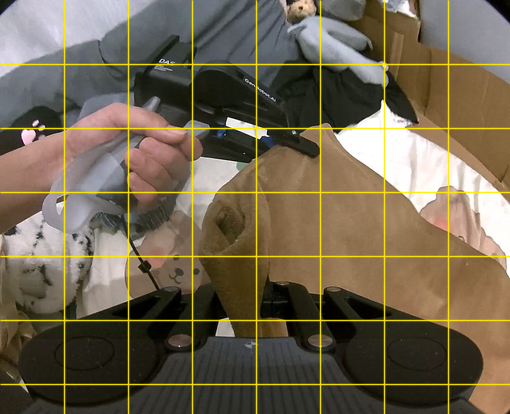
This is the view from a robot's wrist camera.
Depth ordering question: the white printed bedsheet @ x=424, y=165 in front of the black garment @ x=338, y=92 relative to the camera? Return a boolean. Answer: true
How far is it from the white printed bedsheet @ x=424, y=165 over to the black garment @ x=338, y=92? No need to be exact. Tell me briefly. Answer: It comes to 10 in.
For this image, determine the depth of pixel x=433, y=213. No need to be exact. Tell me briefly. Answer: The camera is 11 in from pixel x=433, y=213.
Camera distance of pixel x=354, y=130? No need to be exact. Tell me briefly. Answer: 17 in from the camera.
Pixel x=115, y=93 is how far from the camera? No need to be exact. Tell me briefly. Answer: Maybe 18 in.
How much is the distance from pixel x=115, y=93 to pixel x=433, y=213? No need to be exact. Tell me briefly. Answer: They're about 28 in apart.
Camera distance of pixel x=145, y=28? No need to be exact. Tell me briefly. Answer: I'd say 16 in.
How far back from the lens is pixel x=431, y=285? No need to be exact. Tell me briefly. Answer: It's 9 in away.
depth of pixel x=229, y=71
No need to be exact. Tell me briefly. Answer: Somewhere near 6 in.
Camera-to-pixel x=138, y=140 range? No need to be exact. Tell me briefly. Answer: 7 in, roughly.
